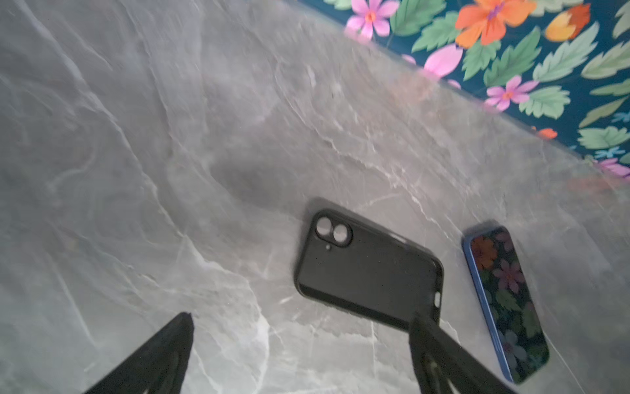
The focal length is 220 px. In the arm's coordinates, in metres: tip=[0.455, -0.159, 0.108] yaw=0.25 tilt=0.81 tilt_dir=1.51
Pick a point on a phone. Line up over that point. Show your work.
Phone: pixel (519, 342)
Going straight down, the gripper lands at: (265, 300)
Offset right in the picture ≈ 0.280 m
Offset up in the picture ≈ -0.050 m
Picture right, in the arm's axes = (cos(yaw), sin(yaw)) = (cos(0.25), sin(0.25)) = (0.969, 0.247)
Picture up, in the arm's axes = (-sin(yaw), cos(yaw)) = (-0.247, 0.969)
Move = offset right × picture right + offset up × picture up = 0.280 × (0.969, 0.247) + (-0.050) × (-0.247, 0.969) = (0.284, 0.021) m
New position = tip + move = (0.455, -0.159) + (0.284, 0.021) = (0.739, -0.138) m
Length of the move = √(0.284² + 0.021²) = 0.285 m
Lined up before the move (within 0.02 m)? 0.285 ≥ 0.02, so no
